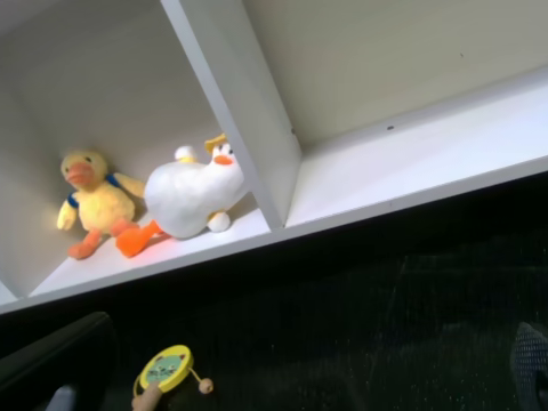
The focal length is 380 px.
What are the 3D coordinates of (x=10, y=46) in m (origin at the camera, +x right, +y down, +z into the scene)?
(-0.295, -0.179, 0.435)

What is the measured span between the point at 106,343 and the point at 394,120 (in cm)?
43.0

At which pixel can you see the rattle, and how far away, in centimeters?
[164, 371], 34.4 centimeters

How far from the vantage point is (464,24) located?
0.402 m

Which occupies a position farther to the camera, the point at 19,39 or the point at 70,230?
the point at 70,230

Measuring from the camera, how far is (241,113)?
0.310m

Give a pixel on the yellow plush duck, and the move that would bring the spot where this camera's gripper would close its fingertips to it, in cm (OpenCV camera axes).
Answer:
(94,204), offset (-22.1, -3.6, 36.4)

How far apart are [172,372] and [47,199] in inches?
11.19

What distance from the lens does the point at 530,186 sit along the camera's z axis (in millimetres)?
372

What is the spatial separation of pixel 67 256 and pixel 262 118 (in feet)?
1.025

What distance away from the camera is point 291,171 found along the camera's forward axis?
0.404m

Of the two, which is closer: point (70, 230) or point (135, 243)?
point (135, 243)

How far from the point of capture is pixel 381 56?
430 millimetres

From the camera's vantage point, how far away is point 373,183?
330 millimetres

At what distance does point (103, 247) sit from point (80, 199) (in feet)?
0.214

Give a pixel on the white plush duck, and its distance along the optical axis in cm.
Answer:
(192, 195), 35.4 cm

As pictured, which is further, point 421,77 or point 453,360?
point 421,77

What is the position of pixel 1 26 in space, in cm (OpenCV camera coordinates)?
(-28.8, -19.0, 41.2)

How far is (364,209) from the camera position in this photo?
30.2 centimetres

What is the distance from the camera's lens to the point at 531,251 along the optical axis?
302 millimetres
